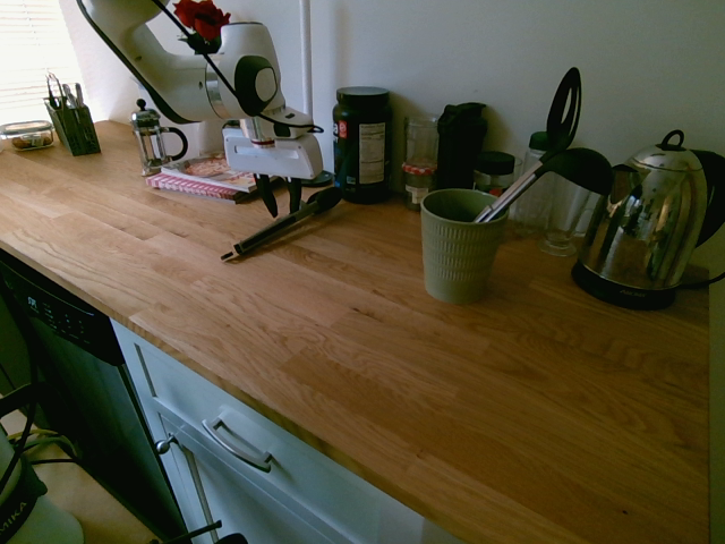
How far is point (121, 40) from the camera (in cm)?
54.7
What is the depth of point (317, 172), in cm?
79.9
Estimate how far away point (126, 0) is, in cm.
45.9
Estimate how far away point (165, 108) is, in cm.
67.4
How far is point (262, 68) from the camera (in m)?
0.66
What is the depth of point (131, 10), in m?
0.47
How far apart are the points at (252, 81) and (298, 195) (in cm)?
24.9
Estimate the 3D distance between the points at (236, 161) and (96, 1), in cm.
39.5
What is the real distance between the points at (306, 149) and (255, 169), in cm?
13.4
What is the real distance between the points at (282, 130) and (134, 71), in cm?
23.0
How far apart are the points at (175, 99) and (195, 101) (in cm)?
3.2
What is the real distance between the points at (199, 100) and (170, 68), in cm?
6.1
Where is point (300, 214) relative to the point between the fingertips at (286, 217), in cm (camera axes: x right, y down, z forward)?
3.2, -0.2, -1.8
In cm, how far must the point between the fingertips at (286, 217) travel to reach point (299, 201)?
5.8
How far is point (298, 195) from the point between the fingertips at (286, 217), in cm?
7.0
